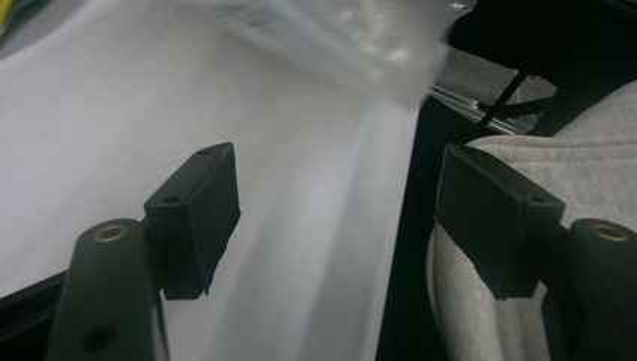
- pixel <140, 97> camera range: 14.5 cm
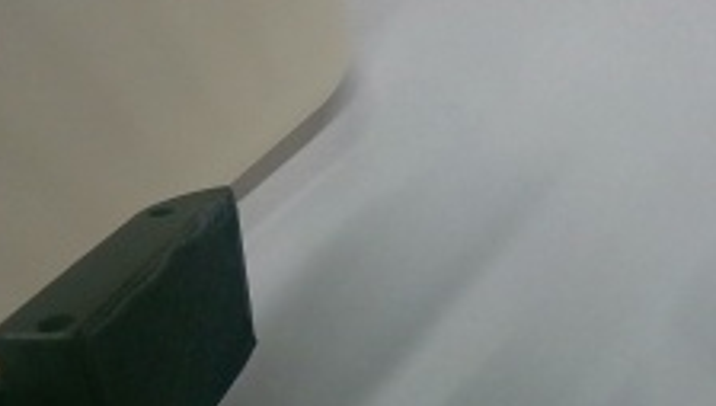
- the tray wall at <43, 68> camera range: 11.2 cm
